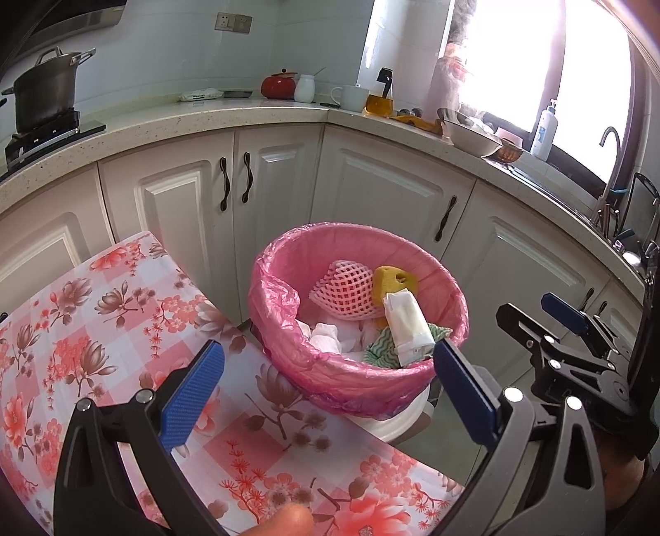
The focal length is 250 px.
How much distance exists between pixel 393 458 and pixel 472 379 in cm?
18.6

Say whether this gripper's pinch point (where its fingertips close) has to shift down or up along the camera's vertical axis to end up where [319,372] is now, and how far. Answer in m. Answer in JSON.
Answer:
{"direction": "down", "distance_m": 0.048}

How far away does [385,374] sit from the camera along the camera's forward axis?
0.615 feet

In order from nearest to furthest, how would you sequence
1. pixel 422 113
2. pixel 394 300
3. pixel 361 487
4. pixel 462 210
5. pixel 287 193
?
pixel 361 487, pixel 394 300, pixel 462 210, pixel 287 193, pixel 422 113

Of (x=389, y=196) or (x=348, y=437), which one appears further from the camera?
(x=389, y=196)

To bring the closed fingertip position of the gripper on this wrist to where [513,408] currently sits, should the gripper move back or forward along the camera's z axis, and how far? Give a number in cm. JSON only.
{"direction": "back", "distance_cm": 7.3}

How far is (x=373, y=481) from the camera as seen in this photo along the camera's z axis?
17.4cm

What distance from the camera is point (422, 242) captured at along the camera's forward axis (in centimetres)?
65.0

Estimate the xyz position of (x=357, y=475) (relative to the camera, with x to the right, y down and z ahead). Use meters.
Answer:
(0.027, 0.188, 0.178)

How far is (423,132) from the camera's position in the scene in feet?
1.979

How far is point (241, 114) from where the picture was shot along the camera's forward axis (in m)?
0.414

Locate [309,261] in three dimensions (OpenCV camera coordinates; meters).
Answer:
(-0.027, -0.014, 0.364)

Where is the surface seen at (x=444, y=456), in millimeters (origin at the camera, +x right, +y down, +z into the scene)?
(374, 598, 598)

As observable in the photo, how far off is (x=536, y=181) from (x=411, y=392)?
106.4cm

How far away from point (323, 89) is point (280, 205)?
53.1 centimetres

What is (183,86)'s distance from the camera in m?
0.672

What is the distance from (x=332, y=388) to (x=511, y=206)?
542 millimetres

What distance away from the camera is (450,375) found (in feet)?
0.296

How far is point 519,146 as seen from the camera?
757 millimetres

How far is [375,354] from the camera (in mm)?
308

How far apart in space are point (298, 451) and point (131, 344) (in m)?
0.223

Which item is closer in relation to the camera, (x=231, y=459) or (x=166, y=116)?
(x=231, y=459)

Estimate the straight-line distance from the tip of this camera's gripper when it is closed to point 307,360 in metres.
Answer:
0.072

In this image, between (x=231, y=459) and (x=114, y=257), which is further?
(x=114, y=257)

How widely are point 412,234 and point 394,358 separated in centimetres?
45.1

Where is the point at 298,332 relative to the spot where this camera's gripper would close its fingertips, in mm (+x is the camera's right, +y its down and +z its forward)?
(-24, 14, 69)

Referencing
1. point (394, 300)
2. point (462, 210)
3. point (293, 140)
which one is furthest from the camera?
point (293, 140)
